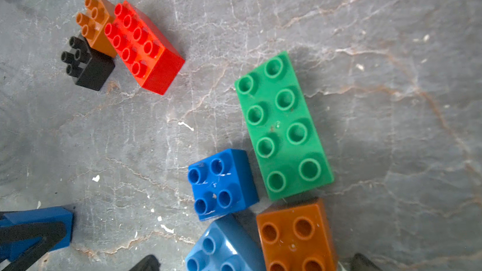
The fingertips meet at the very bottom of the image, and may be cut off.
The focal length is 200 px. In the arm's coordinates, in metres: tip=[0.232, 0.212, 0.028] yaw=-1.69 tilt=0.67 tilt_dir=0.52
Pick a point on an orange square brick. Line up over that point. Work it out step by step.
Orange square brick: pixel (294, 232)
Going straight down, the gripper lands at: (257, 262)
Gap right in the image: about 0.019 m
Gap up in the image: about 0.016 m
Image right, in the arm's axes = (cos(yaw), sin(yaw)) = (cos(-1.69), sin(-1.69)) = (-0.119, -0.993)
Image up, in the arm's axes = (-sin(yaw), cos(yaw)) = (0.993, -0.119)
Move = gap right * image right + gap up * image up = 0.019 * (-0.119, -0.993) + 0.016 * (0.993, -0.119) = (0.014, -0.021) m
Target = tip + move = (0.232, 0.212) + (0.014, -0.021) = (0.246, 0.191) m
Length of the move = sqrt(0.014^2 + (-0.021)^2) = 0.025 m
Lined up already (within 0.02 m)? 0.025 >= 0.02, so no
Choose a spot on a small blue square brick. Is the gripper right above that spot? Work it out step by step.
Small blue square brick: pixel (219, 176)
Going straight down, the gripper lands at: (257, 262)
Gap right in the image: about -0.026 m
Gap up in the image: about 0.038 m
Image right, in the arm's axes = (cos(yaw), sin(yaw)) = (cos(-1.69), sin(-1.69)) = (-0.119, -0.993)
Image up, in the arm's axes = (-sin(yaw), cos(yaw)) = (0.993, -0.119)
Move = gap right * image right + gap up * image up = -0.026 * (-0.119, -0.993) + 0.038 * (0.993, -0.119) = (0.041, 0.021) m
Target = tip + move = (0.232, 0.212) + (0.041, 0.021) = (0.273, 0.233) m
Length of the move = sqrt(0.041^2 + 0.021^2) = 0.046 m
Lined up (within 0.02 m)? 0.046 >= 0.02, so no
